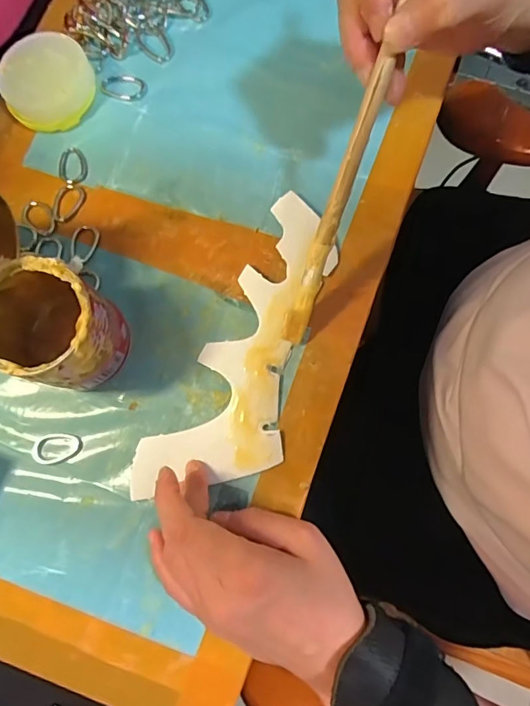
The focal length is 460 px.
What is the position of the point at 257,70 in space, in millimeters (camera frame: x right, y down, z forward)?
(-6, -219, 356)

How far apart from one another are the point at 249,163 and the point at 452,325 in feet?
0.73

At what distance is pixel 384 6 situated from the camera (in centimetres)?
21.7

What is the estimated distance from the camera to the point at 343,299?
1.033 feet

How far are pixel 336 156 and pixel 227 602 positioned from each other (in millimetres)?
301

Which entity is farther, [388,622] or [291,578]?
[388,622]

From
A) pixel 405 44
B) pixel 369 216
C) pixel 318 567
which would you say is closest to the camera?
pixel 405 44

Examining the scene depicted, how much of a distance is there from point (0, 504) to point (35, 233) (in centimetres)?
18.5

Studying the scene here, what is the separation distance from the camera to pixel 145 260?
322 millimetres

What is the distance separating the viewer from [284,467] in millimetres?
292

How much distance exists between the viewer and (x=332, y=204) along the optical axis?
0.26 metres

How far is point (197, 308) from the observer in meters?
0.32

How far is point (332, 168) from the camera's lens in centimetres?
33.6

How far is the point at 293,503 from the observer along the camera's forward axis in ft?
0.94

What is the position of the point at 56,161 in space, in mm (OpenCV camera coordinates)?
(-153, -141, 340)

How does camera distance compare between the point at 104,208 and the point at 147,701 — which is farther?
the point at 104,208

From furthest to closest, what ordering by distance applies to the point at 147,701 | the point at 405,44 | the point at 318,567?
the point at 147,701 > the point at 318,567 > the point at 405,44

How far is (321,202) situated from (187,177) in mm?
99

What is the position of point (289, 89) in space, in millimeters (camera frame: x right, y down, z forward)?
(19, -201, 351)

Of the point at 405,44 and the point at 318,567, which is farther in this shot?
the point at 318,567

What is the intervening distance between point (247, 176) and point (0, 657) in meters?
0.35

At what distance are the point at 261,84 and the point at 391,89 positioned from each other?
14.8 centimetres

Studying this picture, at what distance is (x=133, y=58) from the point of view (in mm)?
356
